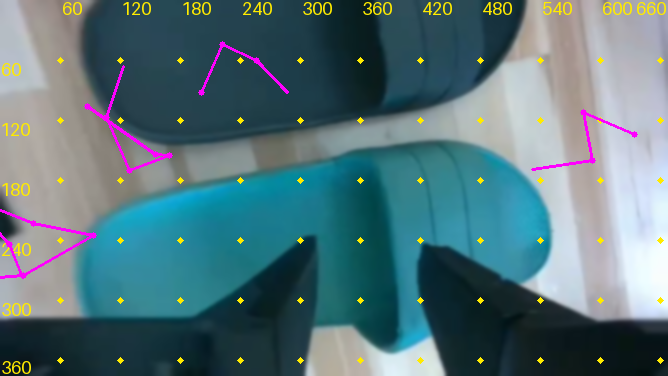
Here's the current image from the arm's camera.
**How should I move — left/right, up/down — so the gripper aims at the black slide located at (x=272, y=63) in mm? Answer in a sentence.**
Move 43 mm to the left and 55 mm up to align with the black slide located at (x=272, y=63).

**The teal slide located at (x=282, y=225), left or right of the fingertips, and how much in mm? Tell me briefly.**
Just about 39 mm to the left.

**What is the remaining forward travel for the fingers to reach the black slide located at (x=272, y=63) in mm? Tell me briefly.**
Close to 86 mm.

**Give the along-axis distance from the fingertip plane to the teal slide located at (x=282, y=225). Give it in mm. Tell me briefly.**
64 mm forward.

